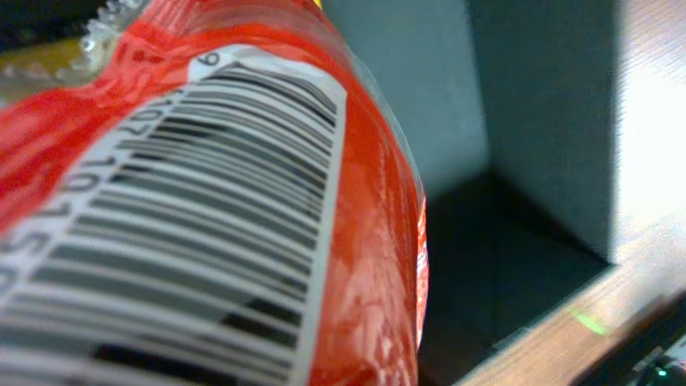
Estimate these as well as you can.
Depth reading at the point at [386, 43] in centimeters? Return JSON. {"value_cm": 16.9}
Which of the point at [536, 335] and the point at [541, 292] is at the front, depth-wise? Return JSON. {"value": "point at [541, 292]"}
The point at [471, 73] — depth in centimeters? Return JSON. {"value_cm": 19.3}
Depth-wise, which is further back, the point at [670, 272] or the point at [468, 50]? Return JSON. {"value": "point at [670, 272]"}
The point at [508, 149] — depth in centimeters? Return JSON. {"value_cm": 19.9}
